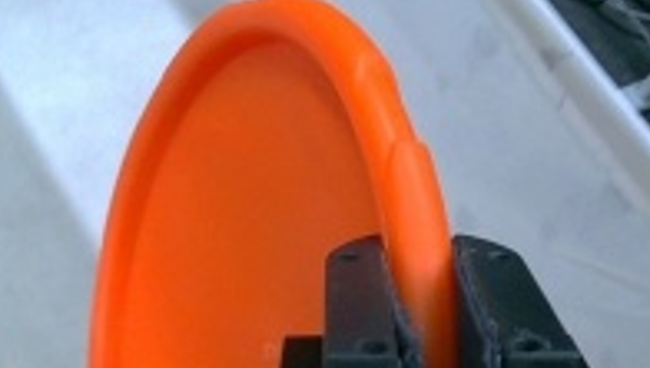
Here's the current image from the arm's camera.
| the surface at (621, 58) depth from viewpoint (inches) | 67.5 |
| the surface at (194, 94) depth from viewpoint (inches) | 8.5 |
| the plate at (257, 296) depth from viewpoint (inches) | 7.5 |
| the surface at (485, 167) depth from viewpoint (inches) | 15.7 |
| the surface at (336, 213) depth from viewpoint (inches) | 6.5 |
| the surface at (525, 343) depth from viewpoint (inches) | 3.0 |
